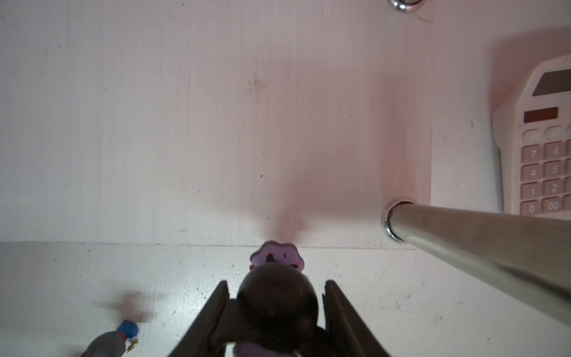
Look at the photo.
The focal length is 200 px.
Question: What is the true 3D distance from the point at [354, 323] to the point at [217, 101]?
Answer: 0.146 m.

Question: How far off is the point at [217, 101] from whoever took this picture?
Answer: 0.149 m.

Question: Estimate how far from the lens the point at [412, 143] is.
Answer: 0.151 m.

